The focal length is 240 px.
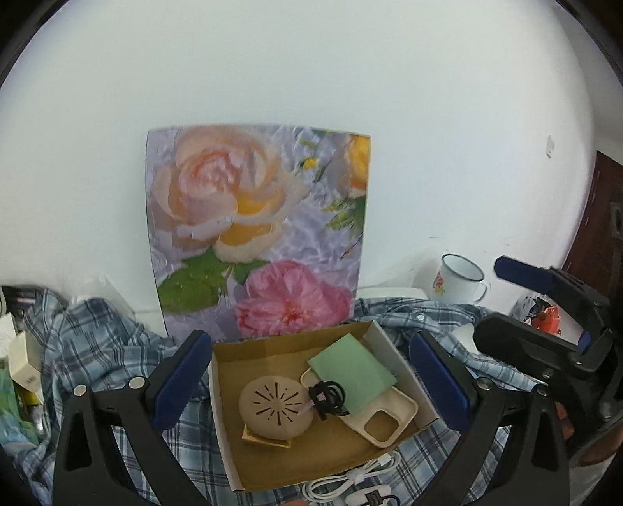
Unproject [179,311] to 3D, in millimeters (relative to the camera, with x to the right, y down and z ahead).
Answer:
(-184, 69, 293)

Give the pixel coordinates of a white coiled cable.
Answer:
(351, 477)

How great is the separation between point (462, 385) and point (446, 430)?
269 millimetres

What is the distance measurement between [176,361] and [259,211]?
23.2cm

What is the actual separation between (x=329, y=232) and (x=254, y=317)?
16.0cm

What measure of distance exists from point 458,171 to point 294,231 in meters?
0.393

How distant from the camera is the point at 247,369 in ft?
0.939

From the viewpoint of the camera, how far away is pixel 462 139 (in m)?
0.380

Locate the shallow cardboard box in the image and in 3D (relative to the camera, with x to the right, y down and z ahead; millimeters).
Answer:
(273, 463), at (-41, 217, 188)

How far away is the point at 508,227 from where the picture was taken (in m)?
0.620

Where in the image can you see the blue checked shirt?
[101, 350]

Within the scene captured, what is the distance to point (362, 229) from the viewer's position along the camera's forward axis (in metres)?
0.339

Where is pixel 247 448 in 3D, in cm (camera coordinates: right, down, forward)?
(-7.0, 20.4, 19.8)

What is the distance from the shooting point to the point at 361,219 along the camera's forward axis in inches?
13.13

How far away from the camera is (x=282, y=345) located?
307 millimetres

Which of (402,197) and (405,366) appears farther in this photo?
(402,197)

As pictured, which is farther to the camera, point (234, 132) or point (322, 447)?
point (234, 132)

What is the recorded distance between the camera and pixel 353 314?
383 millimetres

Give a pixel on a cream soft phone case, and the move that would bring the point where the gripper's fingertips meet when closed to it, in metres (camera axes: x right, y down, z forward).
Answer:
(384, 419), offset (0.092, 0.162, 0.114)

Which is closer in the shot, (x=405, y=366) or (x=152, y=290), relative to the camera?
(x=405, y=366)

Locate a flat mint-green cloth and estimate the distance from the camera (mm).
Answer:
(352, 374), 267 mm

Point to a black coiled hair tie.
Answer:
(327, 394)

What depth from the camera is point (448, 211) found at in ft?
1.544
